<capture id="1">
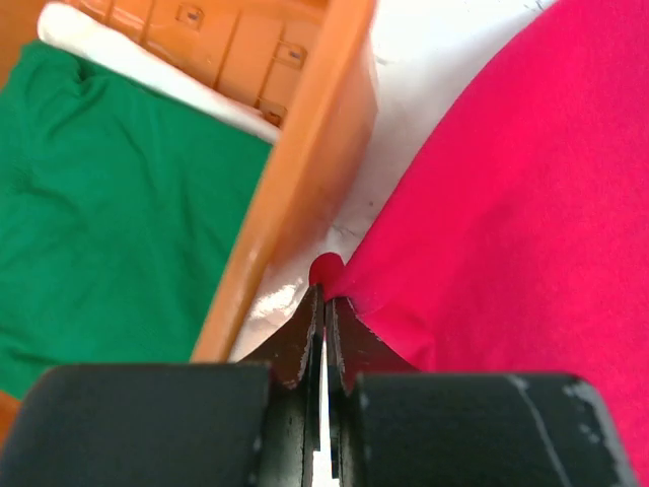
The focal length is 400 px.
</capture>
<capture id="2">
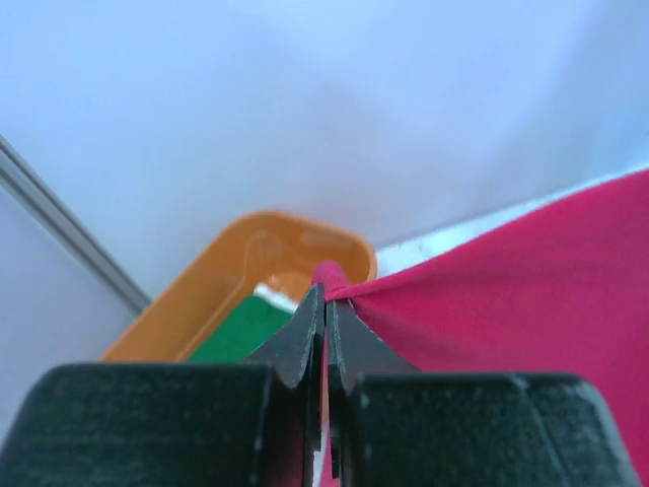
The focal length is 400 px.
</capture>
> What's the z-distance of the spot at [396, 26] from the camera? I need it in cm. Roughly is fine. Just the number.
51
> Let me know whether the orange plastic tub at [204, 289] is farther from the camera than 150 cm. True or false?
False.
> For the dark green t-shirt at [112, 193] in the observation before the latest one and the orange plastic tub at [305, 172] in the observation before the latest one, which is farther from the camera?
dark green t-shirt
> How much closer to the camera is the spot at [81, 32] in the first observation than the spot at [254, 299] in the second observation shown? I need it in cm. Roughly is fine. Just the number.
44
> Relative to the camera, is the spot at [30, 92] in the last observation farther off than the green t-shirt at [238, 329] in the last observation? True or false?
False.
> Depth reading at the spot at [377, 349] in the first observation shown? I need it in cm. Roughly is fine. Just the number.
9
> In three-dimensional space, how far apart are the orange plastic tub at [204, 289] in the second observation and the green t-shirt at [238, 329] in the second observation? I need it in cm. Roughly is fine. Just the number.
9
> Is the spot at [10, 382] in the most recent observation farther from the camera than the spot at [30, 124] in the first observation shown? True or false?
True.
